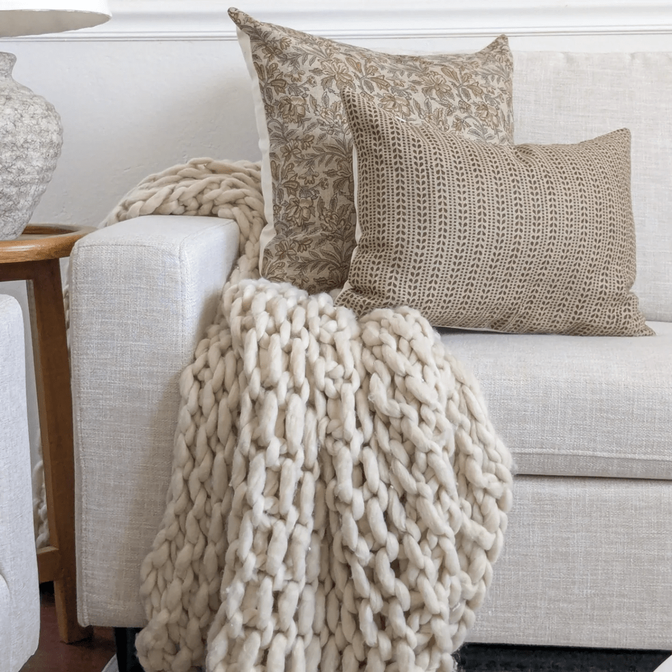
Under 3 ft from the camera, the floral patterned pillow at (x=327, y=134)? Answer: no
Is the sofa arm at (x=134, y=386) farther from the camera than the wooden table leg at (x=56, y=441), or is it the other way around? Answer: the wooden table leg
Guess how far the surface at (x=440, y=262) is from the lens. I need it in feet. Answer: 5.2 ft
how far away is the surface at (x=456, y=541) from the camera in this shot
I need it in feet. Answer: 4.8 ft
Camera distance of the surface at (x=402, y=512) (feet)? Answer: 4.7 ft
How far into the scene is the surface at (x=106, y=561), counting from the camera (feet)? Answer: 5.0 ft
